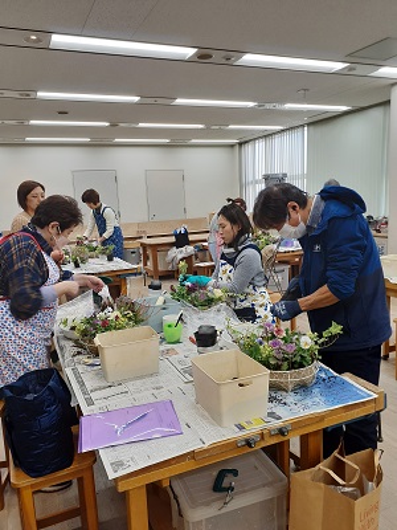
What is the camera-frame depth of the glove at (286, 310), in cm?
165.6
